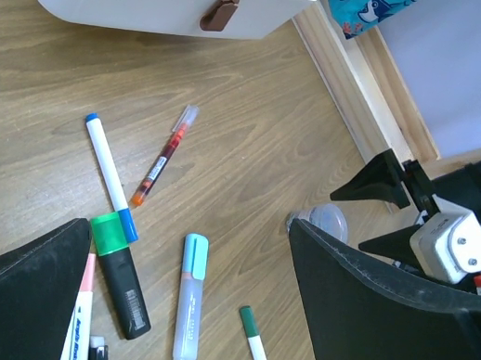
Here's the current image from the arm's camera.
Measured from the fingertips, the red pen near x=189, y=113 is 28.1 cm away.
